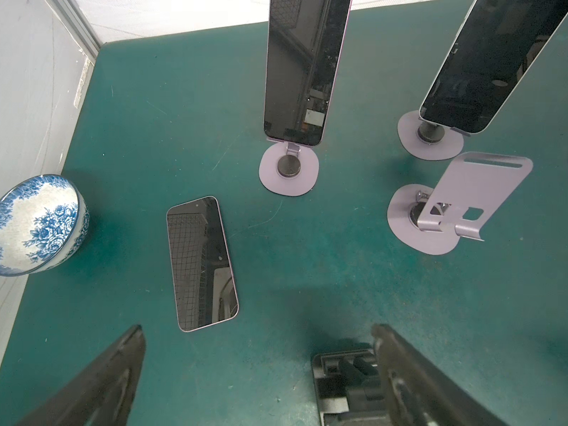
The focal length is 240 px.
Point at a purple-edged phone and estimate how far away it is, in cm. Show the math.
Position in the image: (202, 263)
Endpoints: (189, 201), (210, 325)
Size in pixels = sqrt((210 - 189)^2 + (325 - 201)^2) = 126 px
Physical size: about 14.9 cm
Depth = focal length * physical size / size in pixels = 240 * 14.9 / 126 = 28.4 cm
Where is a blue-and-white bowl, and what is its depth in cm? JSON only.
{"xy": [31, 224], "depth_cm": 32.0}
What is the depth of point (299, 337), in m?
0.255
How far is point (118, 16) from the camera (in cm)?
43.8
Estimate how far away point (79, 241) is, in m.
0.287
